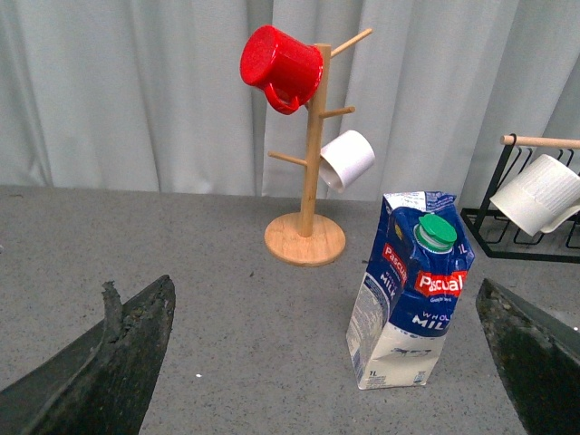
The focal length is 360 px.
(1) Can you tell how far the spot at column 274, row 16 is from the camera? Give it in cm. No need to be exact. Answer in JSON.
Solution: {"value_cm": 53}
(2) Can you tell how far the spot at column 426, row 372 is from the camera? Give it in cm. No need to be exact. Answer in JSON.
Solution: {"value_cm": 37}
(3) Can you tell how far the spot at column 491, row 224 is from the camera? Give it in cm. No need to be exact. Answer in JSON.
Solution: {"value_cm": 66}
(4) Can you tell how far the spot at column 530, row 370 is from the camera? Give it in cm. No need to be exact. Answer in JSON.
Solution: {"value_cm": 8}
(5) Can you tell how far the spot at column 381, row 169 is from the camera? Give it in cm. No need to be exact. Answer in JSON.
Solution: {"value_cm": 68}
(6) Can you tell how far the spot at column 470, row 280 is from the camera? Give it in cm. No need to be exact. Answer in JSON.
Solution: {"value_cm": 54}
